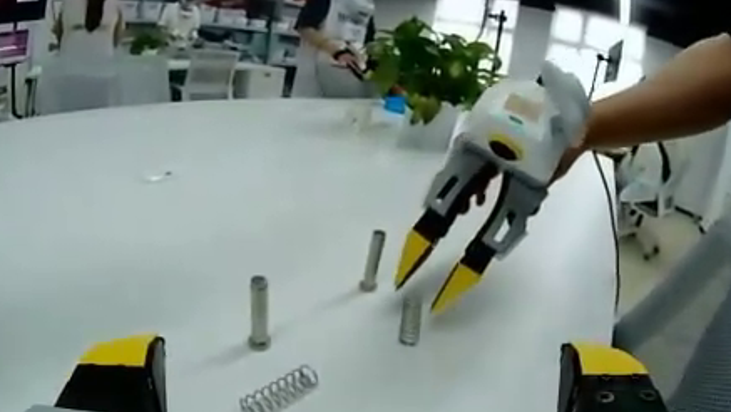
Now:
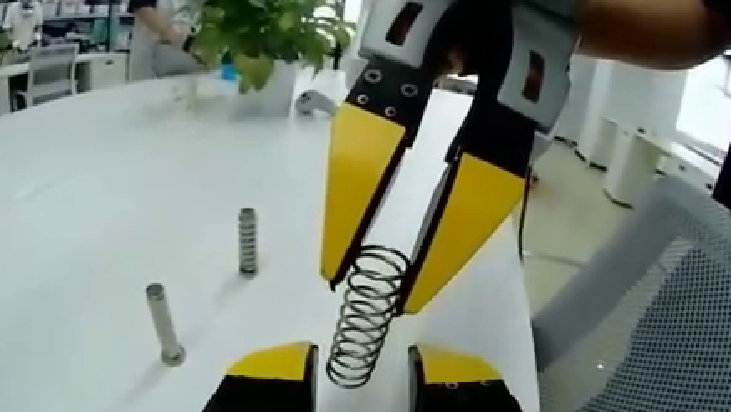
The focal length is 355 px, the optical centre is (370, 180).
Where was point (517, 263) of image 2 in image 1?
[614, 286]
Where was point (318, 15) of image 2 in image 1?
[481, 67]
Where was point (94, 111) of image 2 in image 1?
[272, 116]
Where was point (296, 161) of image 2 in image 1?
hidden
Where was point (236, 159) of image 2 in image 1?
[408, 177]
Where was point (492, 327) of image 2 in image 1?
[586, 317]
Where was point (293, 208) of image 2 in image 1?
hidden
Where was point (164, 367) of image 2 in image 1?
[362, 291]
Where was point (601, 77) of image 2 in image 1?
out of view
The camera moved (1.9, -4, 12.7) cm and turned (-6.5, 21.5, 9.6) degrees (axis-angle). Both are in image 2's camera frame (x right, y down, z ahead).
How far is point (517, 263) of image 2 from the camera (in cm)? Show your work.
In image 1: (614, 286)
Lens distortion: too large to triangulate
Depth by eye ≈ 34.1 cm
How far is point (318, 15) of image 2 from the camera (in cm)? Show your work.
In image 1: (481, 67)
Lens distortion: too large to triangulate
Depth by eye ≈ 73.2 cm
